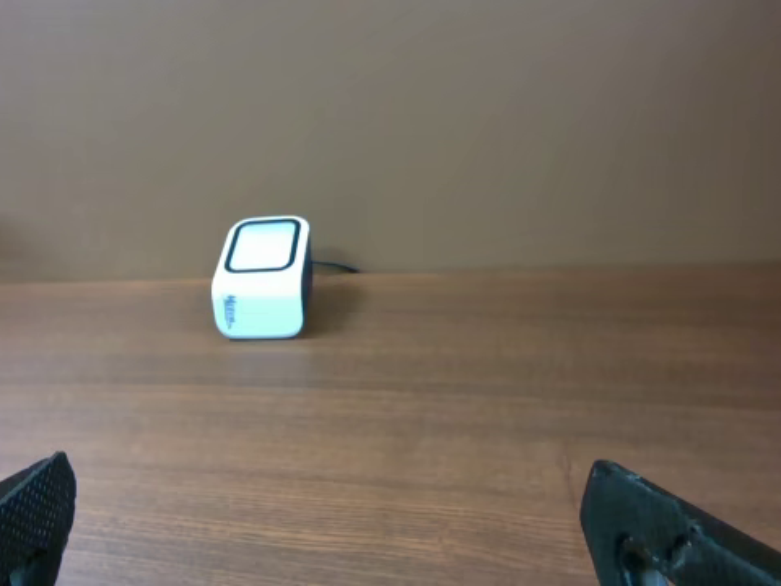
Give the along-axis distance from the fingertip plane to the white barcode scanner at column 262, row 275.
Approximately 39.7 centimeters
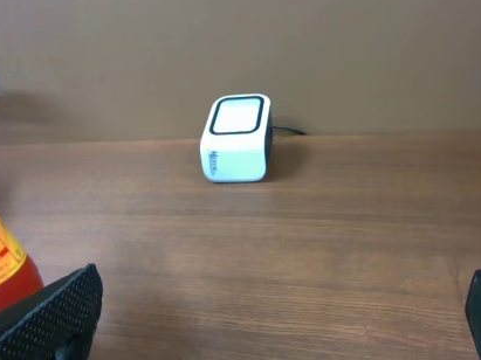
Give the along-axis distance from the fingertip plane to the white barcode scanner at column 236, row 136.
Approximately 39.8 centimeters
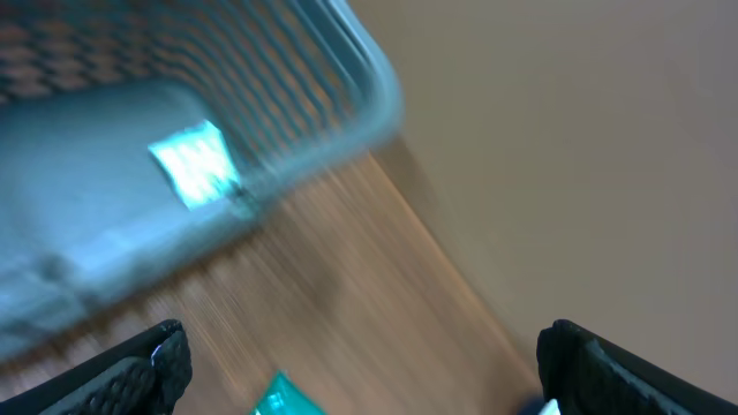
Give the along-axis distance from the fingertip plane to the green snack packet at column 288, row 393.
Approximately 21.4 centimeters
